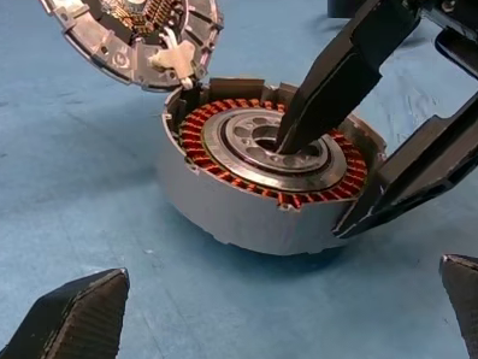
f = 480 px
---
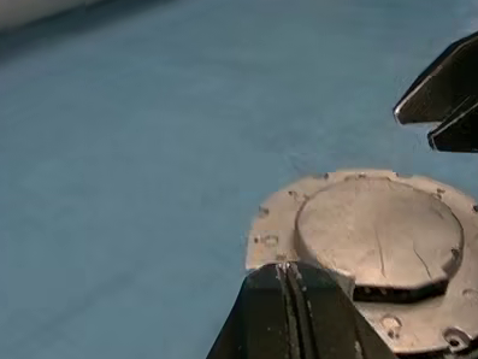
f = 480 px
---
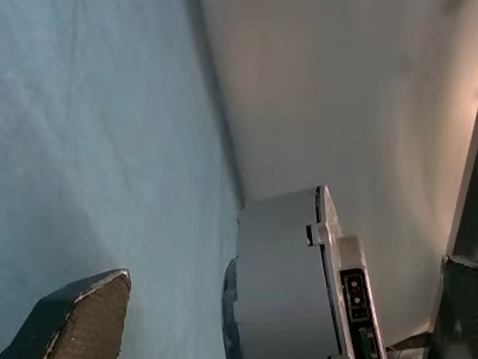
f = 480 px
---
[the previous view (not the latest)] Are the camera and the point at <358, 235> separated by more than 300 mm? No.
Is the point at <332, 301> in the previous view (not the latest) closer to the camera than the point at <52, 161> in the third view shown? Yes.
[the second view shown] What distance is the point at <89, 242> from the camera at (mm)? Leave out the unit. 236
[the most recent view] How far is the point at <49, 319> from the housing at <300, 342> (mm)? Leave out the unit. 52
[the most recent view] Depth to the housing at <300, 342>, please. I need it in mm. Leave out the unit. 100
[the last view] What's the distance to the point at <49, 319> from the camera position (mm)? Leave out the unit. 75
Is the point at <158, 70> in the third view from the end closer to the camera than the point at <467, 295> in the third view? No.
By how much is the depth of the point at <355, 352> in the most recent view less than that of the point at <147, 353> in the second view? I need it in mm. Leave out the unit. 79
